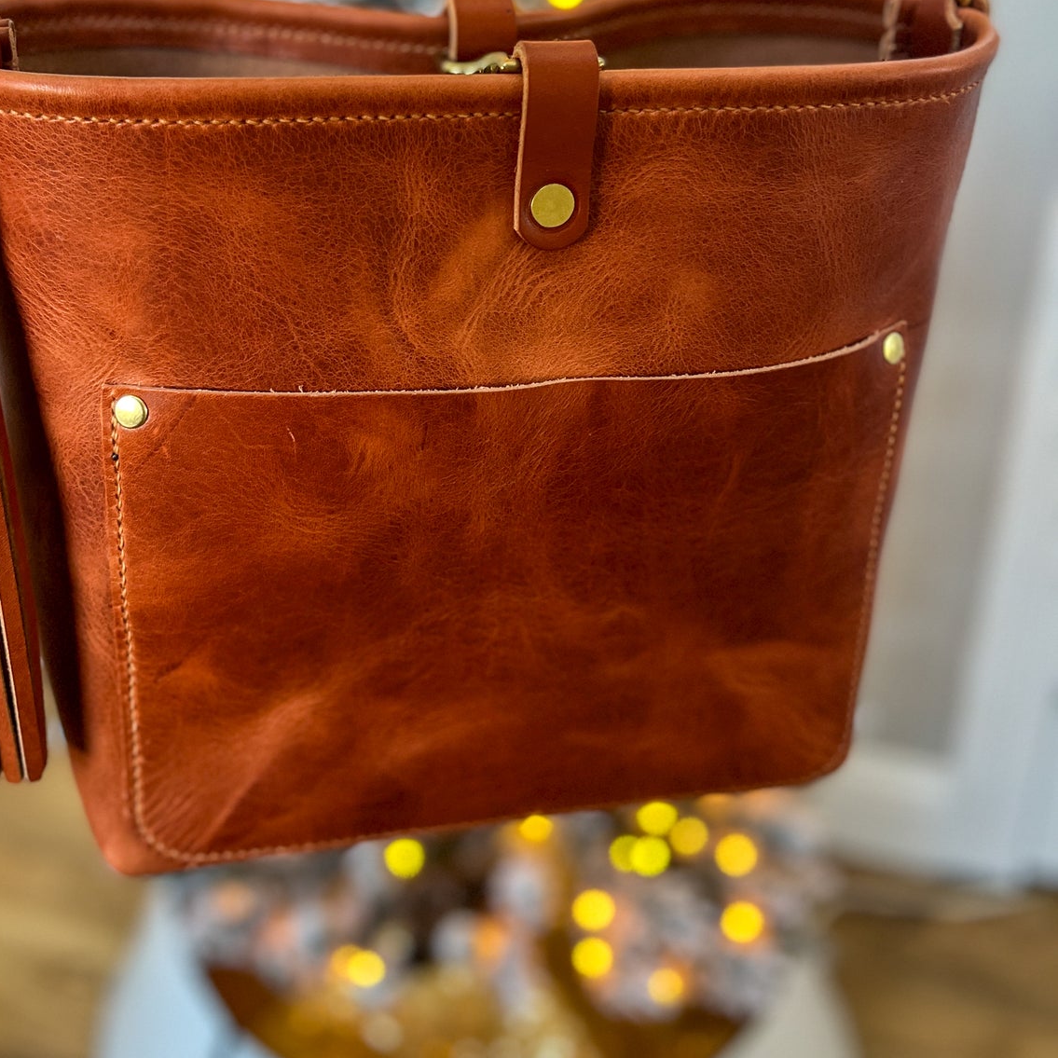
<question>How far is the front patch pocket at <493, 597> to the leather keeper loop at <556, 141>? No need to be exact.</question>
<answer>14cm</answer>
<question>The leather keeper loop at <556, 141> width? No need to be exact.</question>
<answer>2cm</answer>
<question>How long is the front patch pocket in actual size? No need to be exact.</question>
<answer>23cm</answer>
<question>Say the depth of the front patch pocket. No need to be exact.</question>
<answer>51cm</answer>
